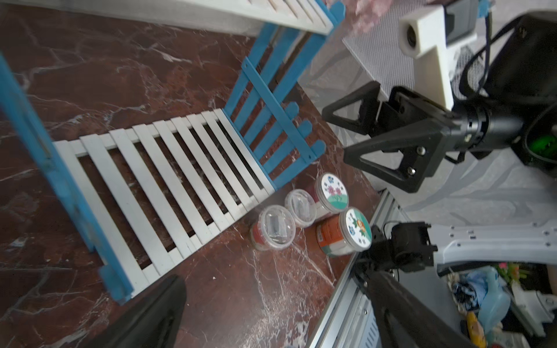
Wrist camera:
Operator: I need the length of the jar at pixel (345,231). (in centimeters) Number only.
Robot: 11.4
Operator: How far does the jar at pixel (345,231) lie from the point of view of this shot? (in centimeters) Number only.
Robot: 38.7
